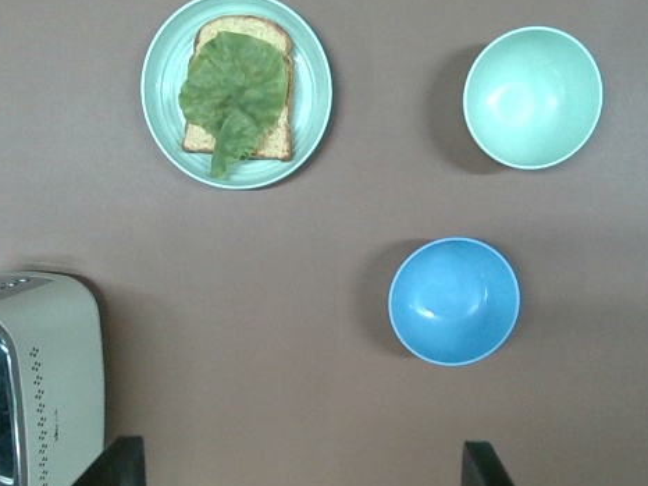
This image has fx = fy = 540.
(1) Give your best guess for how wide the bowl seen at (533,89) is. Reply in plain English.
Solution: The bowl seen at (533,89): about 13.5 centimeters.
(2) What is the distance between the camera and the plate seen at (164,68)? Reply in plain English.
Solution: Around 56.9 centimeters.
